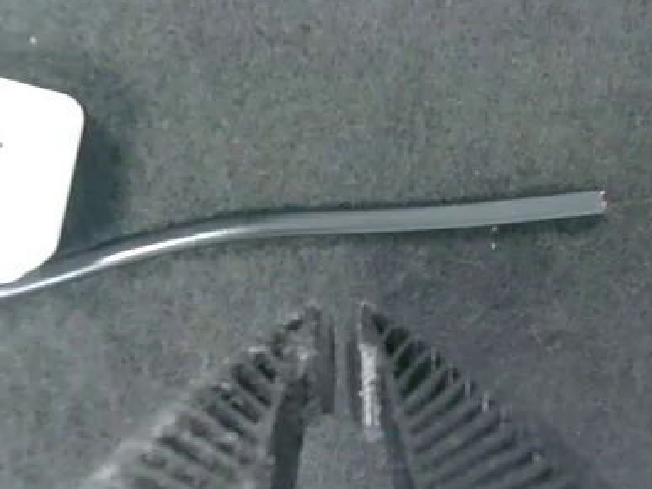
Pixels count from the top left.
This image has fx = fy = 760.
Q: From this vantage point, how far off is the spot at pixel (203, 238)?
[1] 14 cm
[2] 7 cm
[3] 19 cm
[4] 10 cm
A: 1
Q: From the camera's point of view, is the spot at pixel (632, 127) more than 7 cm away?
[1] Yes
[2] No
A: 1
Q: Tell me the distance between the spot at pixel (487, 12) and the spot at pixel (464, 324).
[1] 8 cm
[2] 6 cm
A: 2
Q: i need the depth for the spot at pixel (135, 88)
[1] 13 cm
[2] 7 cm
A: 1
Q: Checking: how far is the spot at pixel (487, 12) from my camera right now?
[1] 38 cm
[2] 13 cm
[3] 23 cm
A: 2
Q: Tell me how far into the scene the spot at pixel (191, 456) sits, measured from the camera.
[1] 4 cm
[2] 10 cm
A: 2
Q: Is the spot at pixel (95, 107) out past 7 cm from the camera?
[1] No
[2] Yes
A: 2
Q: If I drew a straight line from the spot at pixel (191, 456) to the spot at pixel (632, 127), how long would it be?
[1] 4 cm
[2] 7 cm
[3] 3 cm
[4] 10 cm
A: 4
